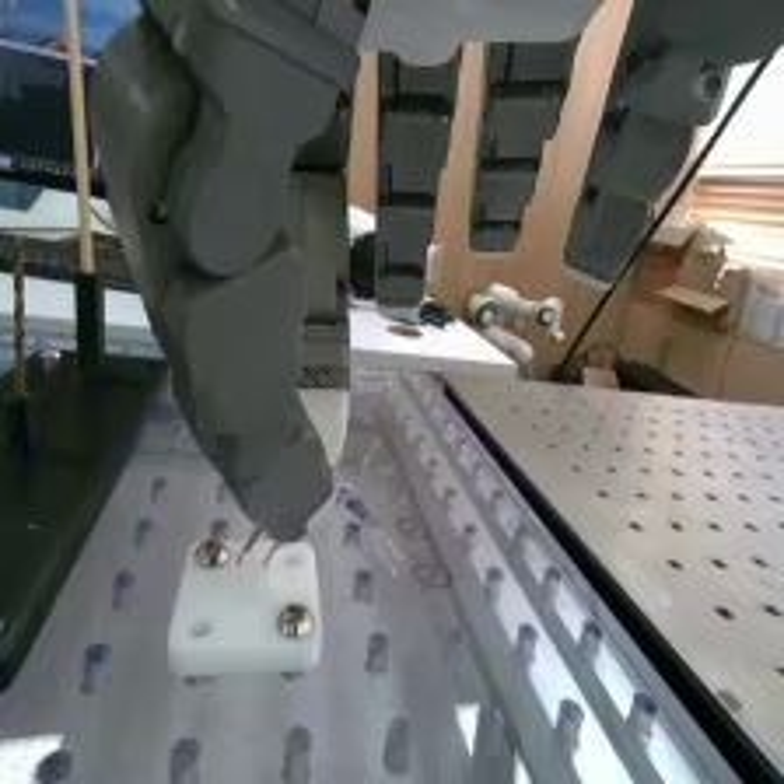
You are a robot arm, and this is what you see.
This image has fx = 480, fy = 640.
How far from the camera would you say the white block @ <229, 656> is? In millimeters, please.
124 mm
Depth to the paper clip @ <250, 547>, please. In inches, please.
6.0 in
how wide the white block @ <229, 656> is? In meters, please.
0.038 m
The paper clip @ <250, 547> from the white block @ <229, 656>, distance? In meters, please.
0.033 m
